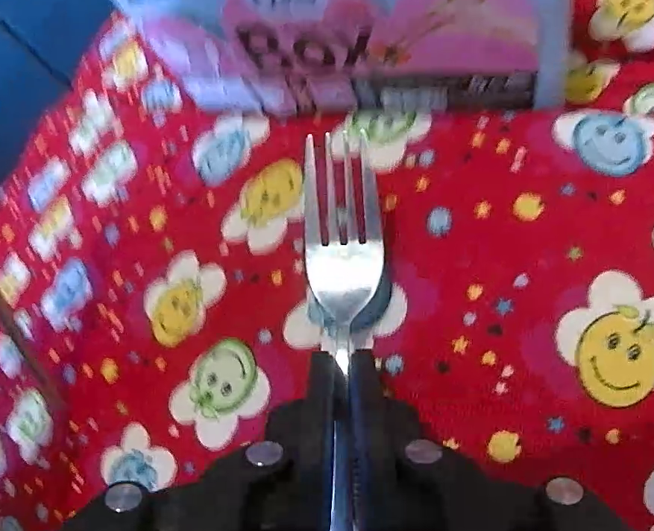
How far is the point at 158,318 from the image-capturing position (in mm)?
182

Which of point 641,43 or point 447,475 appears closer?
point 447,475

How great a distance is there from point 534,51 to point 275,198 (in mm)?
113

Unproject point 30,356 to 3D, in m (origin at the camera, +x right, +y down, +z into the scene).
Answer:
(-0.130, 0.041, 0.168)

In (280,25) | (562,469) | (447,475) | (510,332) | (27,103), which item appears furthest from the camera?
(27,103)

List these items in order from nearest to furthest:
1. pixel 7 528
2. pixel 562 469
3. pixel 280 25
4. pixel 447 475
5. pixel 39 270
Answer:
1. pixel 447 475
2. pixel 562 469
3. pixel 280 25
4. pixel 7 528
5. pixel 39 270

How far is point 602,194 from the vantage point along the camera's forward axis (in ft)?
0.418

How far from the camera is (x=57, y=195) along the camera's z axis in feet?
0.847

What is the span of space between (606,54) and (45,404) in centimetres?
31.8

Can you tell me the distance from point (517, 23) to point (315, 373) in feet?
0.401

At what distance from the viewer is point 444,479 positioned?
7.2 cm

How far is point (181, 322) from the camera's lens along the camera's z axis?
17.6cm

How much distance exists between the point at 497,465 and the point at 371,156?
0.117 metres

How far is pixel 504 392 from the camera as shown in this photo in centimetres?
11.9

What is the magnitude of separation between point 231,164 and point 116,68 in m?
0.185

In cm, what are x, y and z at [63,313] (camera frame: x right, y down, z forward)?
(-13.9, 2.6, 21.1)

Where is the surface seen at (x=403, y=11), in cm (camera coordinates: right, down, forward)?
(2.4, -8.2, 13.0)

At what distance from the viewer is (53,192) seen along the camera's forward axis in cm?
26.2

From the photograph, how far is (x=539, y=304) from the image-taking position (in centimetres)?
12.3

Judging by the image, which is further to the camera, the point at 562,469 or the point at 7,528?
the point at 7,528

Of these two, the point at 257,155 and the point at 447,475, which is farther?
the point at 257,155

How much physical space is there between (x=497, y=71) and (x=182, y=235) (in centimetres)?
14.5

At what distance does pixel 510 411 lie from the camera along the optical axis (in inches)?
4.56
